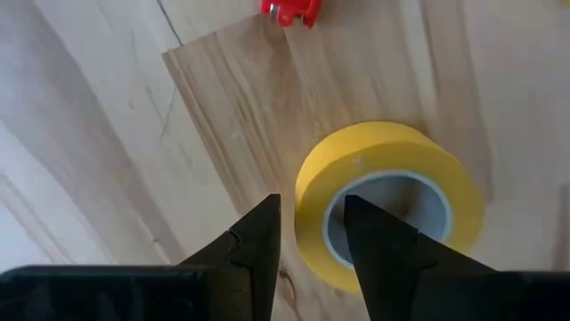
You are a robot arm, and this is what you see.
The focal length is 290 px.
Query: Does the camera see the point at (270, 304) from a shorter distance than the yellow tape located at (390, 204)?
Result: Yes.
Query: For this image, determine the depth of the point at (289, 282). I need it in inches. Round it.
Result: 5 inches.
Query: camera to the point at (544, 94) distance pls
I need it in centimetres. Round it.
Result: 11 centimetres.
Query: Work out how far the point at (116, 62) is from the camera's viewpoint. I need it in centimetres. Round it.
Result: 10 centimetres.
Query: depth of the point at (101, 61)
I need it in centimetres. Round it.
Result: 10 centimetres.
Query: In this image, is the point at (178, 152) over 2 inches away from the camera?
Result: Yes.
